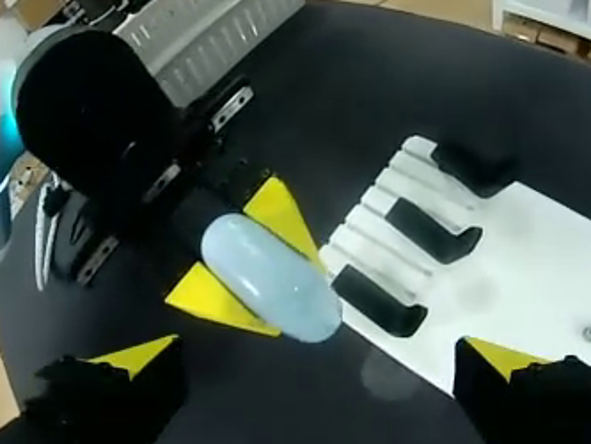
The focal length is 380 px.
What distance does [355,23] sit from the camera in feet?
1.370

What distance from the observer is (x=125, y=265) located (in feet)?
1.149

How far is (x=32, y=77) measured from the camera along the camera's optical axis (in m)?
0.123

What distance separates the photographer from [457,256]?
0.710 ft

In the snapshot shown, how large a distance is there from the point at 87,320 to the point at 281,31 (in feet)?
1.393

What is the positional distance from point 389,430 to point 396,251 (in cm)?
12.4

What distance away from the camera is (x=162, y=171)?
0.170 m

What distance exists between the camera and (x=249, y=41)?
1.471 ft

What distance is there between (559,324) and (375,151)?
203mm

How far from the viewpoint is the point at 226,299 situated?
0.132m

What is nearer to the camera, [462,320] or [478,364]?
[478,364]

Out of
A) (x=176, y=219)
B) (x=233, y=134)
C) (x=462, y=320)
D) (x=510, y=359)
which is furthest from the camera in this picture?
(x=233, y=134)

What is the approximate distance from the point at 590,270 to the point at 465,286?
0.093 meters

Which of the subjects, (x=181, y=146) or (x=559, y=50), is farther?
(x=559, y=50)

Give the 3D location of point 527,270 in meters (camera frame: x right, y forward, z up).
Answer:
(0.154, 0.215, -0.034)

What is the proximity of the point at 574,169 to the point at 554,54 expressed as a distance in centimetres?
15.6

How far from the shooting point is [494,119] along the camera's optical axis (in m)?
0.286

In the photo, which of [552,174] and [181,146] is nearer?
[181,146]

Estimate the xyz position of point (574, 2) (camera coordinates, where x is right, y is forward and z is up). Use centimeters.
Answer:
(111.8, 102.2, 90.8)

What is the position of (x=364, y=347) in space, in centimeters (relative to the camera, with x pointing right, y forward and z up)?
(4.5, 24.0, -8.5)

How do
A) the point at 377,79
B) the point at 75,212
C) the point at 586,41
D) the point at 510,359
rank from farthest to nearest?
the point at 586,41 > the point at 75,212 > the point at 377,79 > the point at 510,359

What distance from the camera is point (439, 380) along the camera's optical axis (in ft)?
0.679
